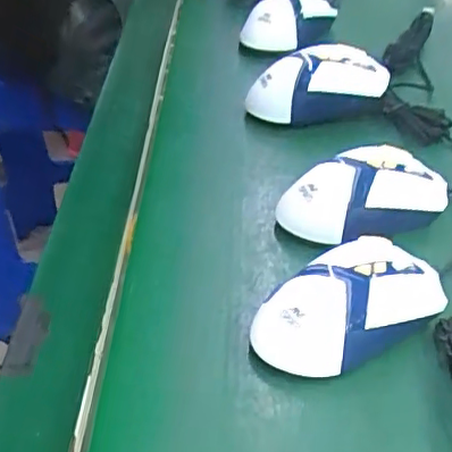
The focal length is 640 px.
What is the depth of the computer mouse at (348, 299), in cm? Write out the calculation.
Edges: (261, 360), (425, 261)
Physical size ≈ 11.6 cm
Apparent size = √((425 - 261)² + (360 - 261)²) = 192 px
Distance from the camera = focal length · physical size / apparent size = 640 · 11.6 / 192 = 38.7 cm
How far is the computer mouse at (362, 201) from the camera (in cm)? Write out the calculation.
Edges: (275, 211), (448, 185)
Physical size ≈ 12.3 cm
Apparent size = √((448 - 275)² + (211 - 185)²) = 175 px
Distance from the camera = focal length · physical size / apparent size = 640 · 12.3 / 175 = 45.0 cm
